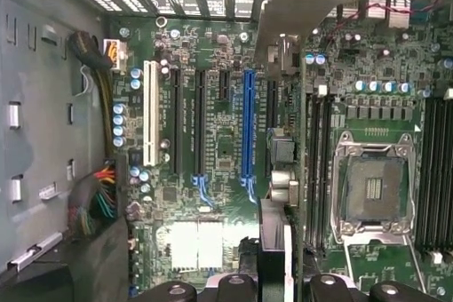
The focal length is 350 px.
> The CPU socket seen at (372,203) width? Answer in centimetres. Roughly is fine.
About 7cm.
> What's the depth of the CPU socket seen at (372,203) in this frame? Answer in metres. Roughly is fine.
Roughly 0.32m from the viewpoint.
